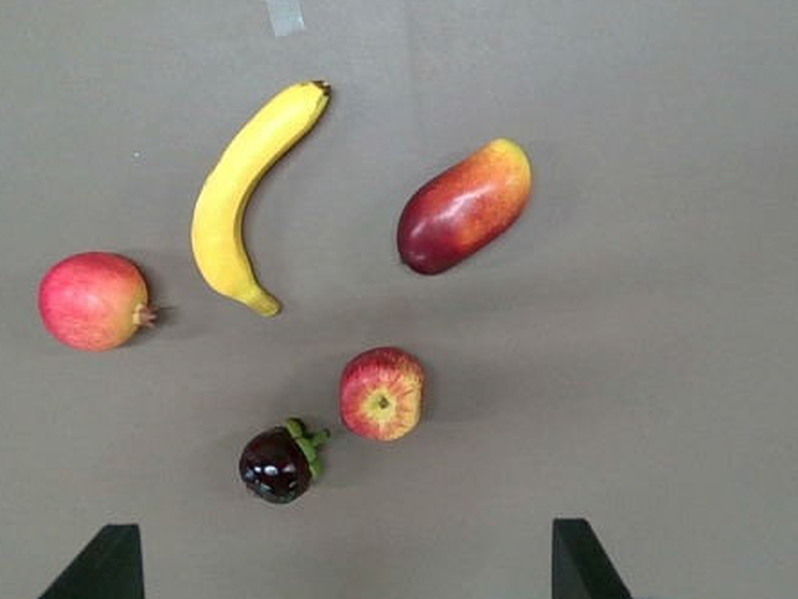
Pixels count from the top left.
In a Cartesian frame with y pointing up over the image, would subtracting the y of the apple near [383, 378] from the y of the oblong red-yellow fruit near [480, 195] give a negative or positive number?

positive

If a push sent the banana sliding toward the oblong red-yellow fruit near [480, 195], which direction would it head from the camera's viewpoint, right or left?

right

When the gripper slides sideways to push the banana, which side of the gripper leads, right or left, from the camera's view?

left

